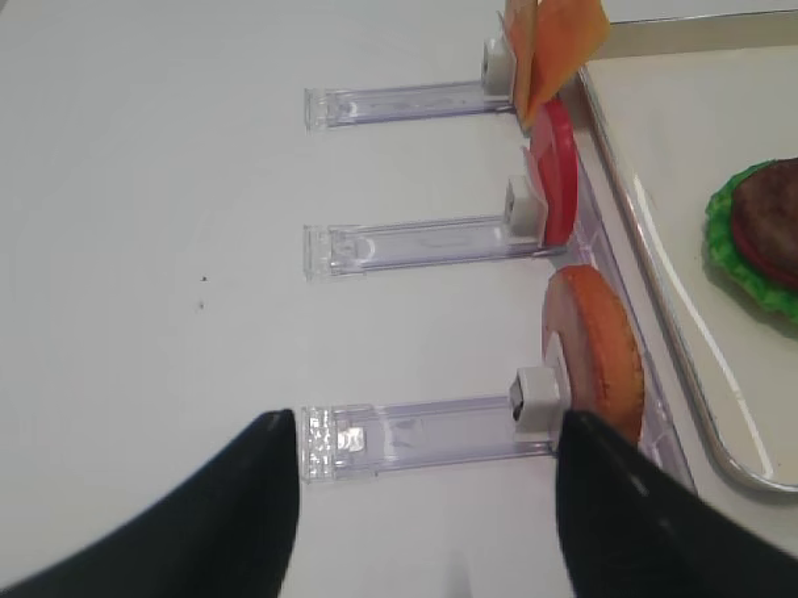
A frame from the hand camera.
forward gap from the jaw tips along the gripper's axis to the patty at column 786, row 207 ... 24 cm
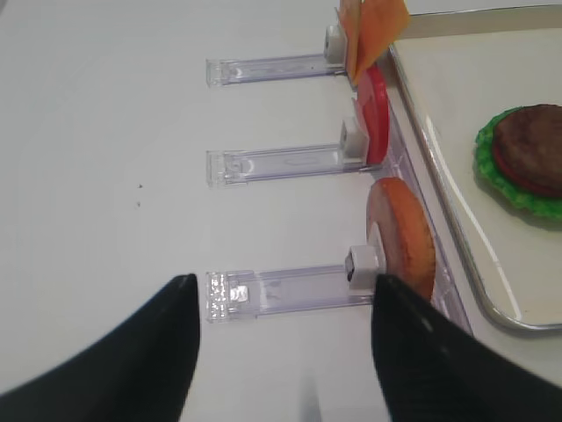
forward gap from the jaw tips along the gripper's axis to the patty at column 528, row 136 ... 24 cm
